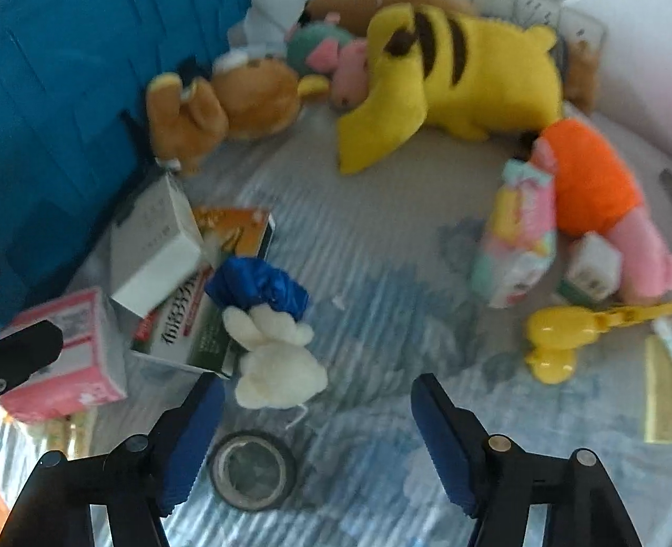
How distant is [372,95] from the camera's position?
10.51 inches

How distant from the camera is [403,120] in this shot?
0.255 metres

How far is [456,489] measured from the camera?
0.068 meters

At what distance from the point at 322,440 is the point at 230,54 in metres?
0.372

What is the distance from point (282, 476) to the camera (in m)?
0.178

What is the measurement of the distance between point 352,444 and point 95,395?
0.619ft

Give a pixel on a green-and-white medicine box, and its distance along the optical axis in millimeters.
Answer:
(190, 331), 214 millimeters

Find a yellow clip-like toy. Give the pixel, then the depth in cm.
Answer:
(566, 336), 17.4 cm

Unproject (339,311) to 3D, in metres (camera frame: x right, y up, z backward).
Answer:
(0.003, -0.028, -0.237)

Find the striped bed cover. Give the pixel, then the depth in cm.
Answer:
(376,269), 25.4 cm

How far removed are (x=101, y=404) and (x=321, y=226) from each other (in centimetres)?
24.9

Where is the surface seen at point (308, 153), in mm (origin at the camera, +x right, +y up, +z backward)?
(-28, 129, -333)

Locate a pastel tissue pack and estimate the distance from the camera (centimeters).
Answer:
[518, 241], 17.6 centimeters

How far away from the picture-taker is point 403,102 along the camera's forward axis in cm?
24.7

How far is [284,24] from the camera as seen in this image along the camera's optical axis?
0.543m

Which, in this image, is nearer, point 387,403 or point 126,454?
point 126,454

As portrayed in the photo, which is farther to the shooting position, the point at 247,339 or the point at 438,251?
the point at 438,251

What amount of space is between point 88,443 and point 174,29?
409mm

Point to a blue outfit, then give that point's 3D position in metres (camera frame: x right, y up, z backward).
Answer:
(258,285), at (-0.049, -0.008, -0.202)

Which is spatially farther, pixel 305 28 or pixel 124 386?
pixel 305 28

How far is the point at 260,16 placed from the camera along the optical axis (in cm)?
53.5

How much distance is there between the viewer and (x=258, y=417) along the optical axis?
0.654 ft

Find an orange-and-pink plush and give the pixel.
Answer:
[592,189]
